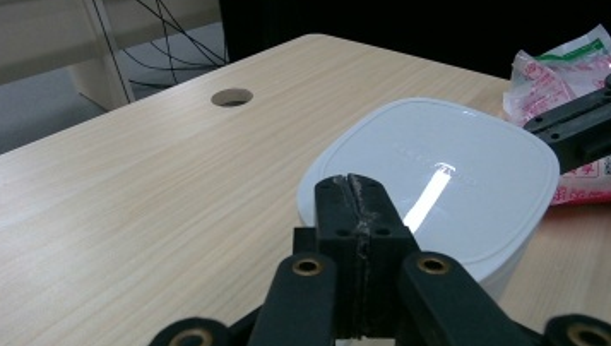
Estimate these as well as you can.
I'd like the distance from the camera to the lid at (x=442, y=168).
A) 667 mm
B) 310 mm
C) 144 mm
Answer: C
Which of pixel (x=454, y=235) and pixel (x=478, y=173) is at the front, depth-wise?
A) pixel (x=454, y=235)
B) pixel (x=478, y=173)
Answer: A
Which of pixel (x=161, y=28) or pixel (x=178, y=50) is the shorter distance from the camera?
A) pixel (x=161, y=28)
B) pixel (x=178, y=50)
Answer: A
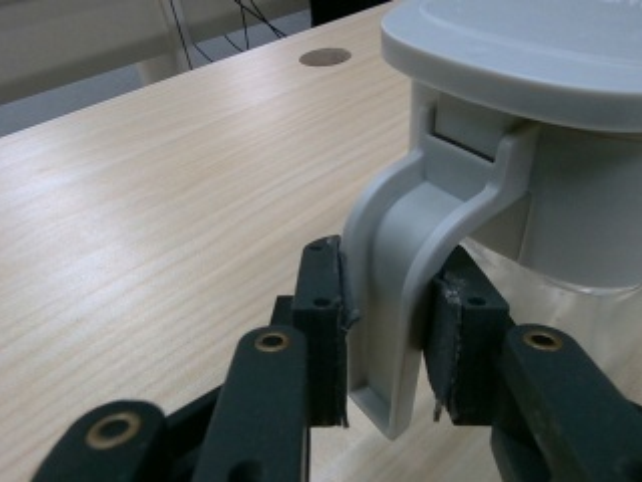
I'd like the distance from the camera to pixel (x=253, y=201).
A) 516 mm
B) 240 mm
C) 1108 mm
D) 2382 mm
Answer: B
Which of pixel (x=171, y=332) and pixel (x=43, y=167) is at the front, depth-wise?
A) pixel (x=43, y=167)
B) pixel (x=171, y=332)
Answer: B
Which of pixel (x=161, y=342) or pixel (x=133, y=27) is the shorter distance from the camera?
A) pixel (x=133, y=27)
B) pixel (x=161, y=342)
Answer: B
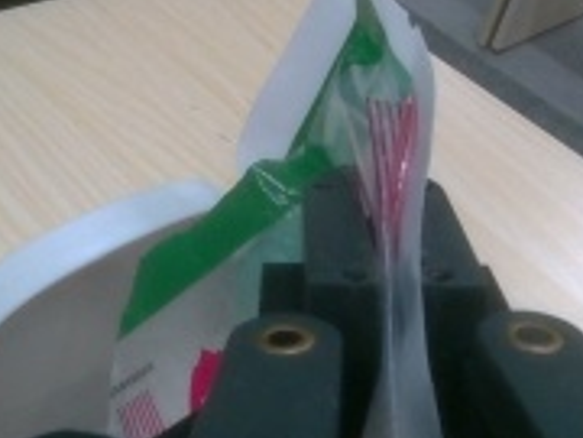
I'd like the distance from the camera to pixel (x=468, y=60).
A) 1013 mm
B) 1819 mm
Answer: B
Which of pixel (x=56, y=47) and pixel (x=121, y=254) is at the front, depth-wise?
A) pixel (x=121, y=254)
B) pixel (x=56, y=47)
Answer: A
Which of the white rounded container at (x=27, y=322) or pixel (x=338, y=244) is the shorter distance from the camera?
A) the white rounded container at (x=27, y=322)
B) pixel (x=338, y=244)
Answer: B
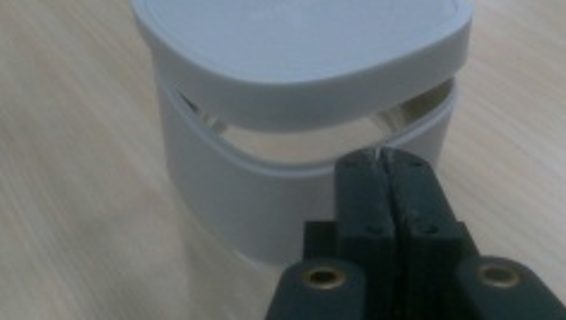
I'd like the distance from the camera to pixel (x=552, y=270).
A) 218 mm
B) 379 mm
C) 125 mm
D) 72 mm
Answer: A
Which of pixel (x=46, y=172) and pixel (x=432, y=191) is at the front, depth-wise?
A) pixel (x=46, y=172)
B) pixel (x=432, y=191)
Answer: B
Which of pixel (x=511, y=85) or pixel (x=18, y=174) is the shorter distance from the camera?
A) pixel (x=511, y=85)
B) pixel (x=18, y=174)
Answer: B
